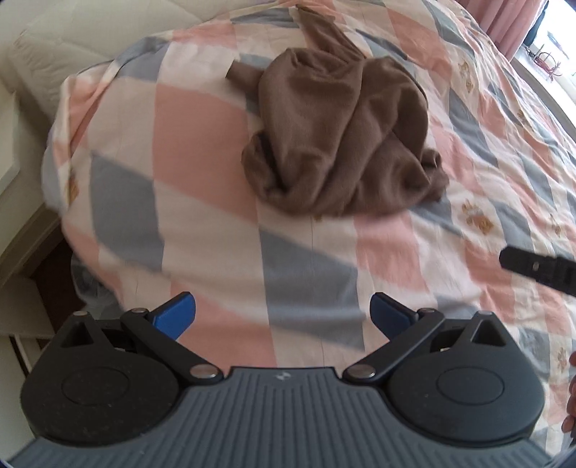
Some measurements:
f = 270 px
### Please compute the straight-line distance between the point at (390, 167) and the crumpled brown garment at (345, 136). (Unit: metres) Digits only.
0.07

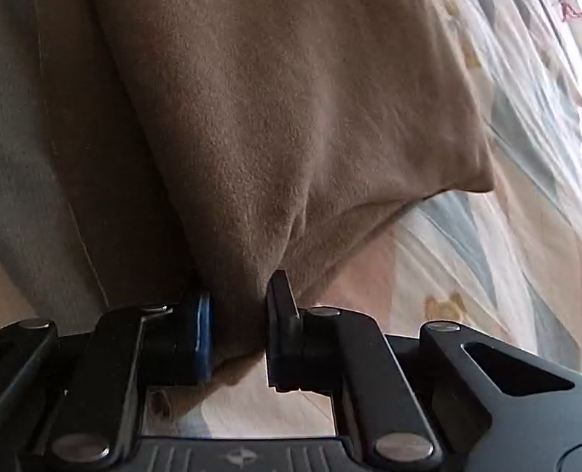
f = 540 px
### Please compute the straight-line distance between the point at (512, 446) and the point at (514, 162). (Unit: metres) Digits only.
0.51

